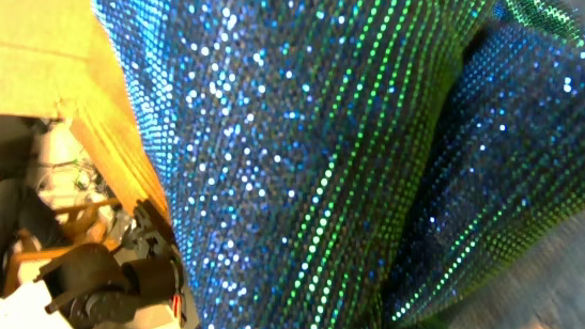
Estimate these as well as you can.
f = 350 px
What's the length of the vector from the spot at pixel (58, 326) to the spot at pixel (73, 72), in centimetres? 78.5 centimetres
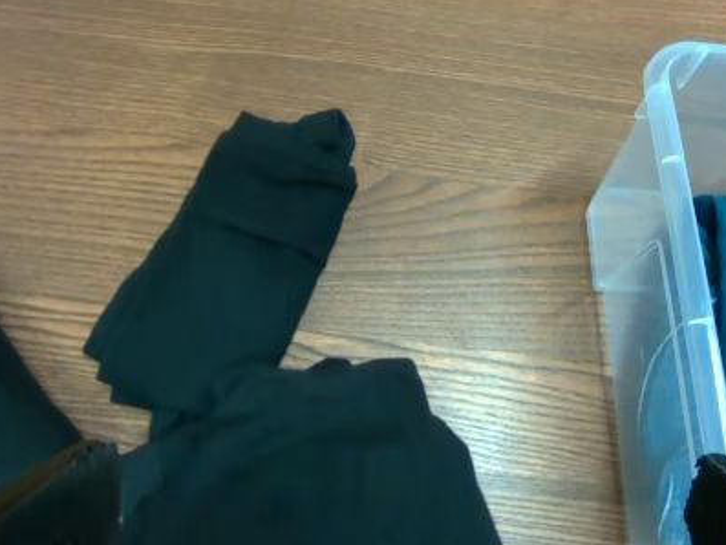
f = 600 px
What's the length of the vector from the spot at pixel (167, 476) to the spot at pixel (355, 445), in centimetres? 9.5 centimetres
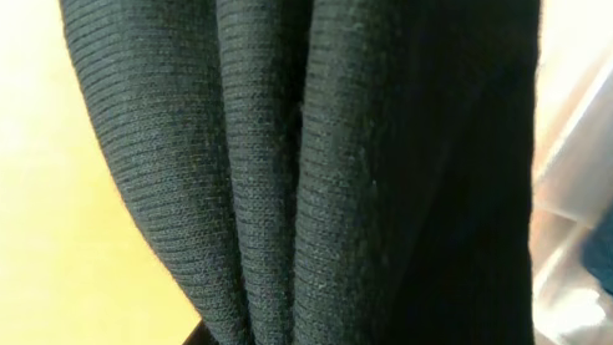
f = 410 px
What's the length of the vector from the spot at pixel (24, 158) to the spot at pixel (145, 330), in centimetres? 27.2 centimetres
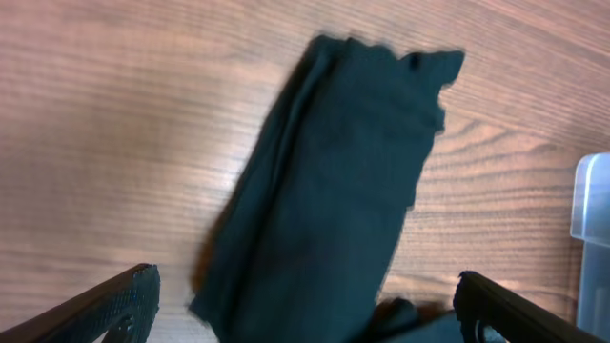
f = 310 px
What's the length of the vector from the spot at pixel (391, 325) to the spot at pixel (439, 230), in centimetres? 7.7 centimetres
